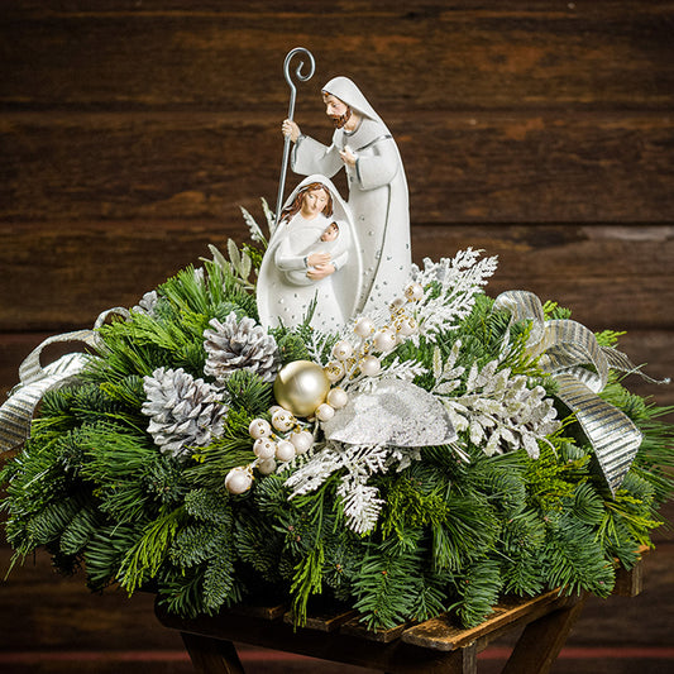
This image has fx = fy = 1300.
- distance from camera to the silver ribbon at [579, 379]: 49.9 inches.
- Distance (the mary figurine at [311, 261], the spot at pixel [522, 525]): 12.3 inches.
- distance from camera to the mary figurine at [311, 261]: 47.8 inches.
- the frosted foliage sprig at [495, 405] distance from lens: 42.3 inches.
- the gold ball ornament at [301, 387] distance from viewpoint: 42.9 inches.
